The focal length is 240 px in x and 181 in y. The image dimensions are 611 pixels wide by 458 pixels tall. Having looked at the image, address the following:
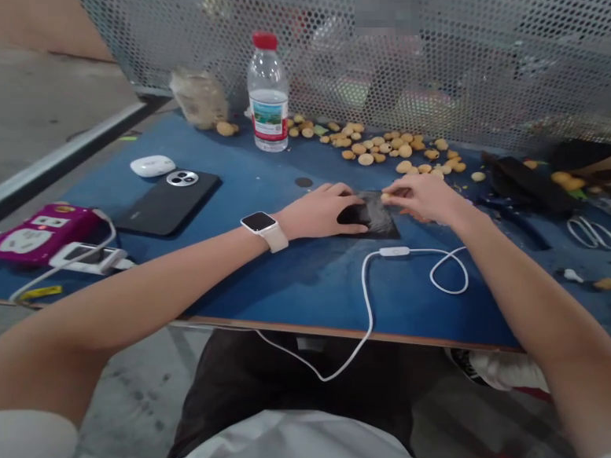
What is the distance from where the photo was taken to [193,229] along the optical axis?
1.213 feet

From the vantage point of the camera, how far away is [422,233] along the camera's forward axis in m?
0.383

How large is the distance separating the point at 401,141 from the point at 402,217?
270mm

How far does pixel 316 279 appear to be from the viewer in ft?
1.076

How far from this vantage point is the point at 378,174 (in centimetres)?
48.1

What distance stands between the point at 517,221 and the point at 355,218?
31.7 centimetres

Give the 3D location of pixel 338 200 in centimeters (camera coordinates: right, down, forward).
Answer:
(4.9, -5.5, 35.5)

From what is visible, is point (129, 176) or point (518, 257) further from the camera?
point (129, 176)

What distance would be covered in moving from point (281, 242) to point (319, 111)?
0.879m

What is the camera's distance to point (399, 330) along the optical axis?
0.289 m

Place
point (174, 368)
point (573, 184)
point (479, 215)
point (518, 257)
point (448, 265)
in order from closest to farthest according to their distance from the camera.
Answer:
point (518, 257), point (479, 215), point (448, 265), point (573, 184), point (174, 368)

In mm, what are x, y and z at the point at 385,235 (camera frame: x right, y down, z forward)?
(129, 14, 377)

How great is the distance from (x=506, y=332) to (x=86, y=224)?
0.568m

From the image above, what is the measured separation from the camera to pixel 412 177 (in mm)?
375

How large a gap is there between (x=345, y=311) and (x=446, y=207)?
23.4cm

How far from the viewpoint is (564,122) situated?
64.2cm

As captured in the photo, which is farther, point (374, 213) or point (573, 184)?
point (573, 184)

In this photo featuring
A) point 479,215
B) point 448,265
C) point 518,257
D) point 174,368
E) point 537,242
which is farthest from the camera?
point 174,368

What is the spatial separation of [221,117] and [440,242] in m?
0.535

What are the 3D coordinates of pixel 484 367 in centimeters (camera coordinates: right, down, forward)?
(65.5, 67.5, 83.2)

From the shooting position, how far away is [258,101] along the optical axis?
1.315ft

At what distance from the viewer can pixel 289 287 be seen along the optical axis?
1.047ft

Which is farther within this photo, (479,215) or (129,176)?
(129,176)
